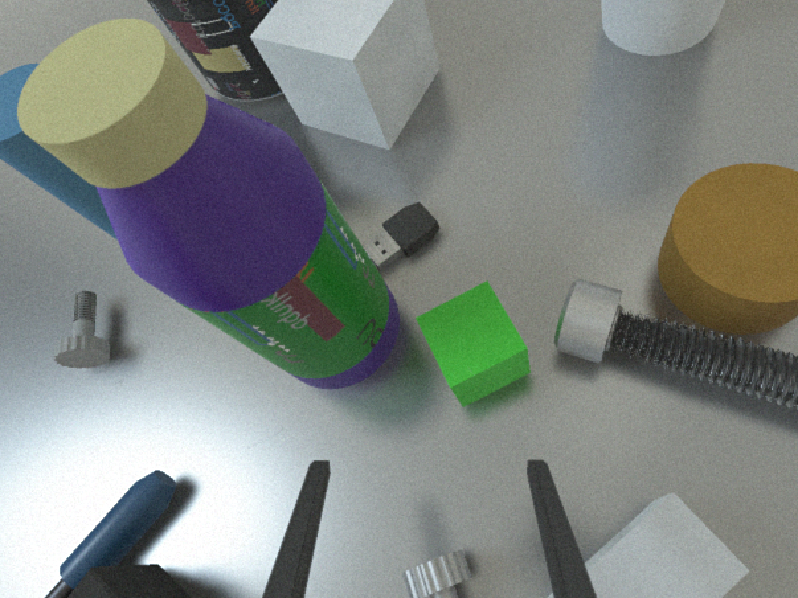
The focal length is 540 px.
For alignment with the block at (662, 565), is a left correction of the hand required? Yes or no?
No.

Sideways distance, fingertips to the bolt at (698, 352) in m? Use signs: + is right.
+0.081

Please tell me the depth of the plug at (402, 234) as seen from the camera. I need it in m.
0.212

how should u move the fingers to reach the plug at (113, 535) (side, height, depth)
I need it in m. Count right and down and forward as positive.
(-0.105, +0.059, +0.027)

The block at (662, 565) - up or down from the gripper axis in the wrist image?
down

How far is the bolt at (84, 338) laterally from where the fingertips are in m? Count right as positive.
-0.136

